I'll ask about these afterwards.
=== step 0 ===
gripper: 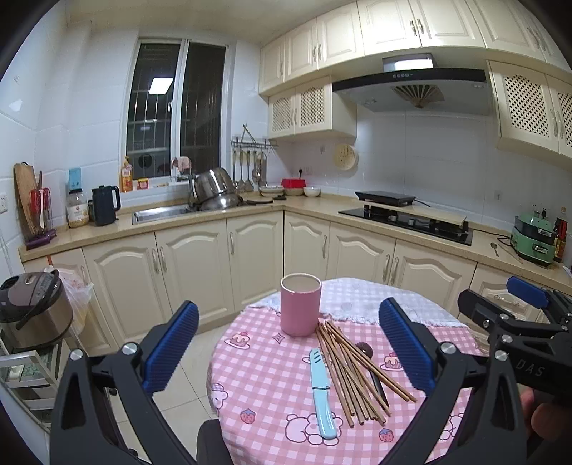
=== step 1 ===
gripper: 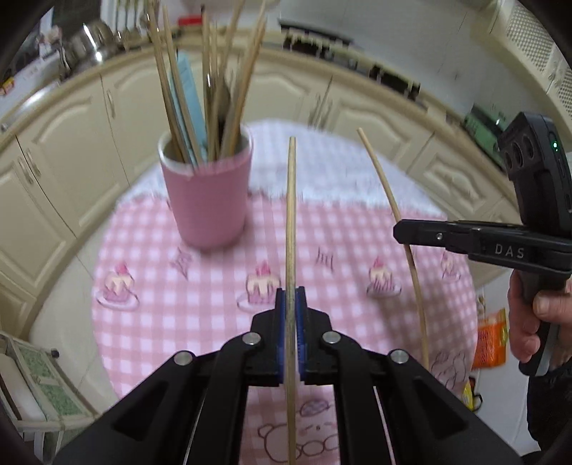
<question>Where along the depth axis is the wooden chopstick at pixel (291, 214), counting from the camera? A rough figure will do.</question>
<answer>14 cm</answer>
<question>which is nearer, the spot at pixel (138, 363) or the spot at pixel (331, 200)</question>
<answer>the spot at pixel (138, 363)</answer>
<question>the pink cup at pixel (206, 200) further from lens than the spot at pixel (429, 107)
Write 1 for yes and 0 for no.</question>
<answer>0</answer>
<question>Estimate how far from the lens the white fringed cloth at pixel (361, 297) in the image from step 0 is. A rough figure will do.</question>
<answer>55 cm</answer>
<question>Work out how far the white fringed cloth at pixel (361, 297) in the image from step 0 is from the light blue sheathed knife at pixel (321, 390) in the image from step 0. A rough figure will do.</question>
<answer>32 cm</answer>
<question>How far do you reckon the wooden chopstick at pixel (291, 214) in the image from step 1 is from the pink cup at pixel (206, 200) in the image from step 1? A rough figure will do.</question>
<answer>8 cm</answer>
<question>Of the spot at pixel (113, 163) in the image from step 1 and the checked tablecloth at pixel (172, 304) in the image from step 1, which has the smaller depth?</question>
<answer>the checked tablecloth at pixel (172, 304) in the image from step 1</answer>
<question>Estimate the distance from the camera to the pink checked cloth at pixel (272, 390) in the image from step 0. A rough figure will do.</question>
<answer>29 cm</answer>
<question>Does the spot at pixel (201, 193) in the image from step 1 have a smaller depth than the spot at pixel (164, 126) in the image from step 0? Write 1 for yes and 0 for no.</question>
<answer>1</answer>
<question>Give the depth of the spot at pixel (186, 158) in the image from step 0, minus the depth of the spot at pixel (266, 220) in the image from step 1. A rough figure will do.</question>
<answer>107 cm</answer>
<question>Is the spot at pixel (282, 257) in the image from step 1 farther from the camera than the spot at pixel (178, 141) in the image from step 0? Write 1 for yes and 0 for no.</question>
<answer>0</answer>
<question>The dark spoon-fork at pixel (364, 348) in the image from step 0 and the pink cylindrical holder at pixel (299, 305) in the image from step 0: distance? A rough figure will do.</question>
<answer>16 cm</answer>
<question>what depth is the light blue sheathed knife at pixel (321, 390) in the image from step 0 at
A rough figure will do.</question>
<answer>28 cm</answer>
